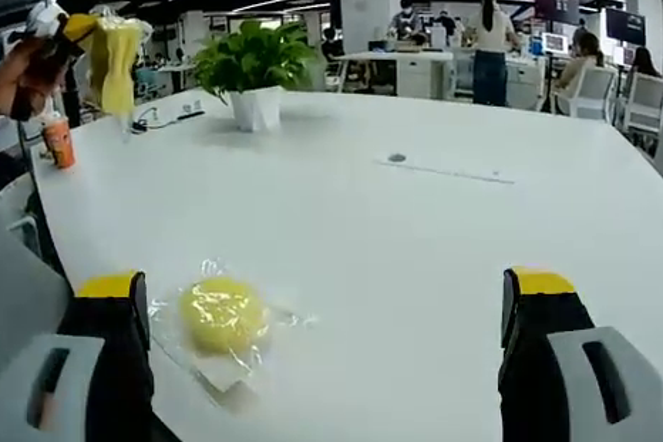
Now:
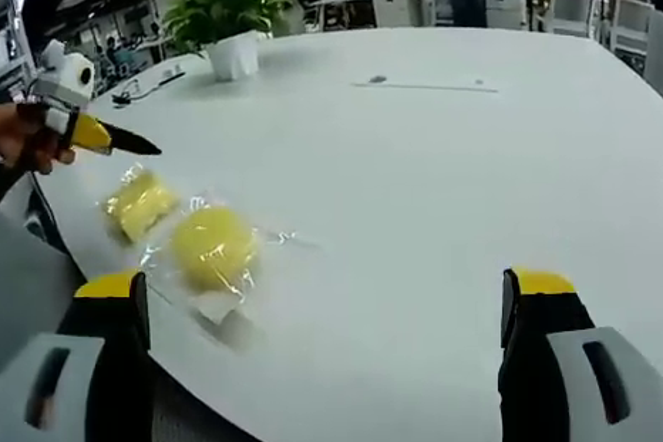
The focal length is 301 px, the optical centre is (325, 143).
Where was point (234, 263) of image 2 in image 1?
[243, 336]
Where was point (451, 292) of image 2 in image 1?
[449, 386]
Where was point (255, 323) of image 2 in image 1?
[261, 396]
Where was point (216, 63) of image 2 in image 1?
[239, 112]
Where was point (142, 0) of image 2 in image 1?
[172, 23]
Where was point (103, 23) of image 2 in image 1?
hidden
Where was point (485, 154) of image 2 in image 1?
[496, 252]
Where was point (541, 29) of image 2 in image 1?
[557, 105]
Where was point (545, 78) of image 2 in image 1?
[560, 170]
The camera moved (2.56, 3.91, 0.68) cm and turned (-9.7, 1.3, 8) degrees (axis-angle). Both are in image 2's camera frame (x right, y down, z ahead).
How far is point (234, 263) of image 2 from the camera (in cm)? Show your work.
Same point in image 1: (243, 336)
Lens distortion: too large to triangulate
Depth ≈ 23.5 cm
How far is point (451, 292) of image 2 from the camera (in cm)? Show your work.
Same point in image 1: (449, 386)
Lens distortion: too large to triangulate
Depth ≈ 20.2 cm
